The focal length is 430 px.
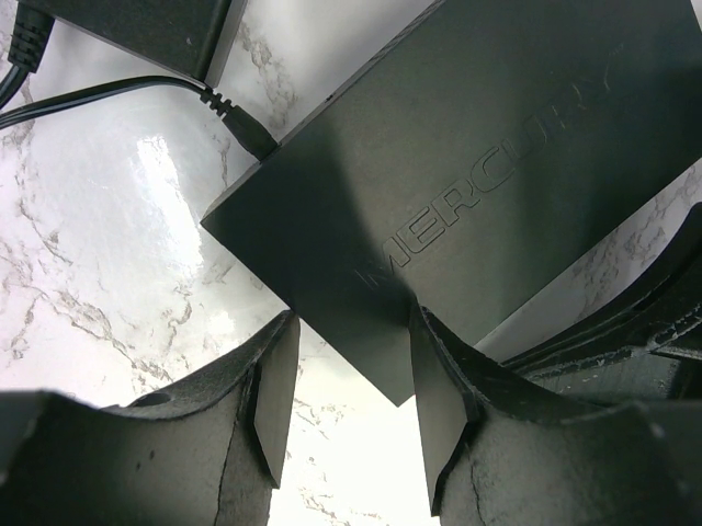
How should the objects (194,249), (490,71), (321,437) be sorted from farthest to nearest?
(321,437) > (194,249) > (490,71)

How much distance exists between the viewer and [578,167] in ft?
0.465

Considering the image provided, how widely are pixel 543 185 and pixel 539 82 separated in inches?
1.27

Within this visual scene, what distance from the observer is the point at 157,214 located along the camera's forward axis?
0.484 ft

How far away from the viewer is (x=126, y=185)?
0.143 meters

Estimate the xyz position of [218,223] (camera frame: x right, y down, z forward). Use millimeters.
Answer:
(-42, -13, 130)

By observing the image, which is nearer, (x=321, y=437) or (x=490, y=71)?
(x=490, y=71)

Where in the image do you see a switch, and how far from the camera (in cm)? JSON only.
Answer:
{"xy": [494, 132], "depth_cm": 13.4}

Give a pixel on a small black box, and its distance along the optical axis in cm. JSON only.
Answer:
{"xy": [143, 27], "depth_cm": 9.8}

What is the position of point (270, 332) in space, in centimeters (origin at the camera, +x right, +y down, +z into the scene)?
(-2.4, 1.8, 11.7)

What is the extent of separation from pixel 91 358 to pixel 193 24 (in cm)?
12.6

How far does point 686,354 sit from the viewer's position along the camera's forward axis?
132 millimetres

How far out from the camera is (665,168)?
0.483ft

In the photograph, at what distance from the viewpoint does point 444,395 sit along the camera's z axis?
9.3cm

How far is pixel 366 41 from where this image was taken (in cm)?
14.2

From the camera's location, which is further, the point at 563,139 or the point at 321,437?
the point at 321,437

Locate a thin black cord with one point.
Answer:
[121,86]

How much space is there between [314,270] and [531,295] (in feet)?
0.261

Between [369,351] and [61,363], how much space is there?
115 mm

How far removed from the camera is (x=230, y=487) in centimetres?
7.2
